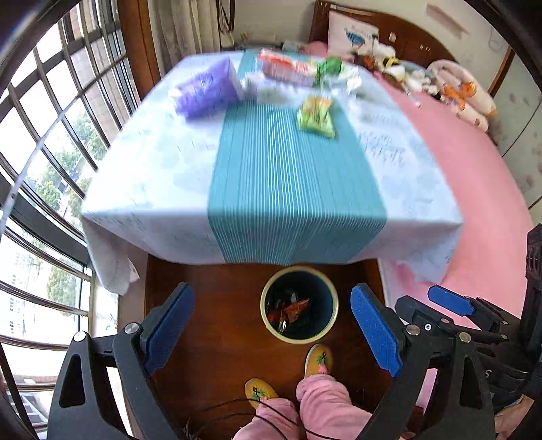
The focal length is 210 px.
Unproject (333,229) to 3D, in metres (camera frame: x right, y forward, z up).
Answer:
(0.082, 0.263, -0.001)

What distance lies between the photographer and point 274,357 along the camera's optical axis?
2.383 ft

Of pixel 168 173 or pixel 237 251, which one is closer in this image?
pixel 168 173

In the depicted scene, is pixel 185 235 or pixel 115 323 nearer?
pixel 185 235

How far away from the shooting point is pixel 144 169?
259 millimetres

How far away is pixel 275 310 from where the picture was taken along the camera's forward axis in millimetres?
765

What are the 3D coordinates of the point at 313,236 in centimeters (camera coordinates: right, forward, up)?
(5.8, 27.6, -1.0)

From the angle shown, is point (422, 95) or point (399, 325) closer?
point (399, 325)

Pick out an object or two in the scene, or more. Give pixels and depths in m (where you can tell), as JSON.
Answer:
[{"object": "purple pack", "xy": [206, 87], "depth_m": 0.285}, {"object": "green packet", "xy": [314, 117], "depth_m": 0.311}, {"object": "table", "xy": [298, 189], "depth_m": 0.255}, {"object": "bin", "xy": [267, 316]}]

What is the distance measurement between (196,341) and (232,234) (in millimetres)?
695

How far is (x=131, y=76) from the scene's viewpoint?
23.19 inches

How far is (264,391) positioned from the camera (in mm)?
617

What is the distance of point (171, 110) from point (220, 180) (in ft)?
0.752

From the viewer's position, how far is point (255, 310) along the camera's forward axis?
80.7cm

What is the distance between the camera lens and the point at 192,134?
29.5 centimetres

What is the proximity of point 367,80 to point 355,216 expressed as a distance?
0.556 metres

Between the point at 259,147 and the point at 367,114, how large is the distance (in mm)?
275

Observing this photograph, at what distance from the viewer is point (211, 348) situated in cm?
72.4
